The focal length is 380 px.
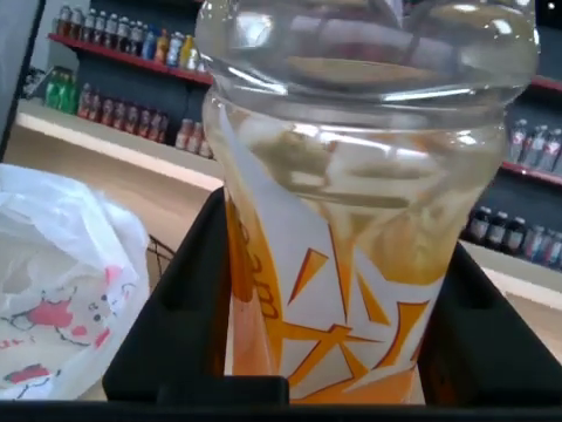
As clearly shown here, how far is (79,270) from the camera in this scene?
427 millimetres

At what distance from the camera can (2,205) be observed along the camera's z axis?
15.09 inches

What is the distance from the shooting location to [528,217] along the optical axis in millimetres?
1578

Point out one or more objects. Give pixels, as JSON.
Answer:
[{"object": "bottle", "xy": [364, 235]}]

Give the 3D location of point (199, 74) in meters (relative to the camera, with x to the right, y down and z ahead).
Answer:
(-0.354, -0.594, 1.661)

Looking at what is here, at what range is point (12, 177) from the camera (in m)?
0.390

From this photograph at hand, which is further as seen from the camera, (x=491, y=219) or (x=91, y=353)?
(x=491, y=219)

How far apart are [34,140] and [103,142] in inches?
8.58

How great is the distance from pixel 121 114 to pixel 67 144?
113.8 centimetres

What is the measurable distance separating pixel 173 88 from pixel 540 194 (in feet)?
5.475

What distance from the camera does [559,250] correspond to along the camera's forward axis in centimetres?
142.4

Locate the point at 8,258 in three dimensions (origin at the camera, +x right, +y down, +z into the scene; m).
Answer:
(-0.303, 0.053, 0.425)

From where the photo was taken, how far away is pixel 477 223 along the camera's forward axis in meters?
1.513

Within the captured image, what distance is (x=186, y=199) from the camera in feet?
1.972

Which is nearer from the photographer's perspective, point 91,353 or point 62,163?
point 91,353

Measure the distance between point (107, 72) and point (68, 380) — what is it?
5.831ft

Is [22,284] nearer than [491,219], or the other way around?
[22,284]

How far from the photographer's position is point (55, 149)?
642 millimetres
